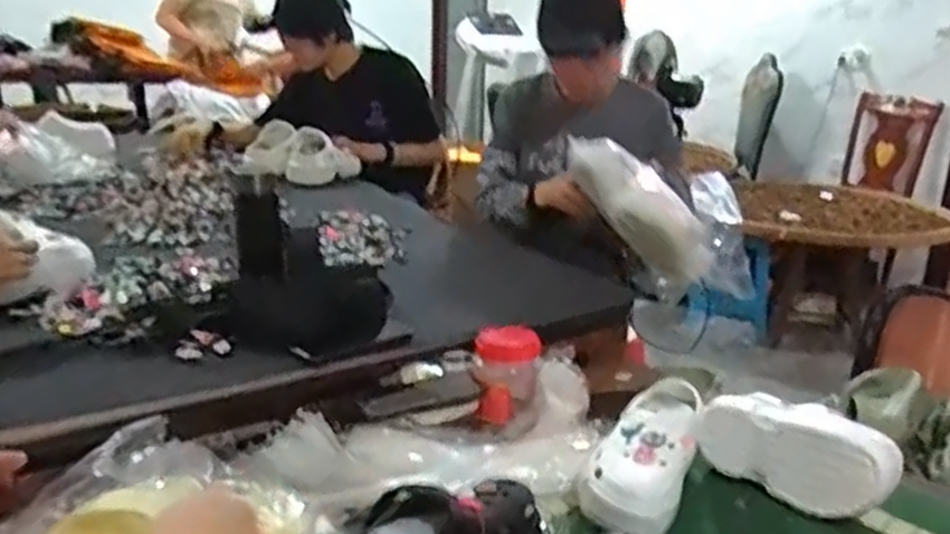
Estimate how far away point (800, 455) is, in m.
0.942
